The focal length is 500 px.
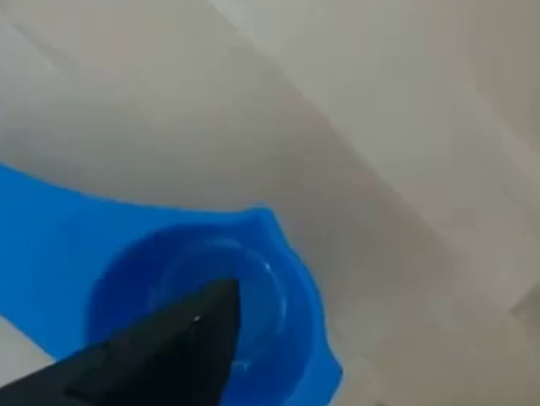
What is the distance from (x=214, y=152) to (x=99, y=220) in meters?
0.044

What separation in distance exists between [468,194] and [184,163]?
0.096 m

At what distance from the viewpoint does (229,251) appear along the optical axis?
0.535ft

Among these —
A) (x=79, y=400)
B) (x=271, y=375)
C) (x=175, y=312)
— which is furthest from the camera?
(x=271, y=375)

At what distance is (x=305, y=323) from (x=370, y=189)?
0.050m

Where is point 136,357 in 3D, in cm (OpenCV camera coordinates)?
(-1.7, 2.0, 6.8)

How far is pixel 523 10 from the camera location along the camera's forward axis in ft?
0.524

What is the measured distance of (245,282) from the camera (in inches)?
6.50

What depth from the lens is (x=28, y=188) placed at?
5.59 inches

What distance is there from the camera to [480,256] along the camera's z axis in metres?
0.167

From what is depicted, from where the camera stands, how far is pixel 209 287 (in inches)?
3.53

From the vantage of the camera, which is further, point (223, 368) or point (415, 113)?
point (415, 113)

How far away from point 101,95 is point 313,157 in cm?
6.9

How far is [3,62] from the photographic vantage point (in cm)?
16.8

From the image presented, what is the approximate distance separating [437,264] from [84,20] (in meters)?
0.138

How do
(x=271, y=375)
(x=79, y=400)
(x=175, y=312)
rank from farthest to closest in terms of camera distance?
1. (x=271, y=375)
2. (x=175, y=312)
3. (x=79, y=400)

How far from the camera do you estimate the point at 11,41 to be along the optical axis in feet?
0.549

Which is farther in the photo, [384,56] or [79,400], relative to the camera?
[384,56]

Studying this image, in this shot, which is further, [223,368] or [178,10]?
[178,10]

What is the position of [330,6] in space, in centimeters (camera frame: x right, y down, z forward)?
(2.0, -6.4, 16.3)

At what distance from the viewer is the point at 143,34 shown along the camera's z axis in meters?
0.166

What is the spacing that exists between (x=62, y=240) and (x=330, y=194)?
79 mm

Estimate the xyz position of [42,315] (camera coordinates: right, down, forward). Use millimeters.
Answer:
(-58, 29, 140)
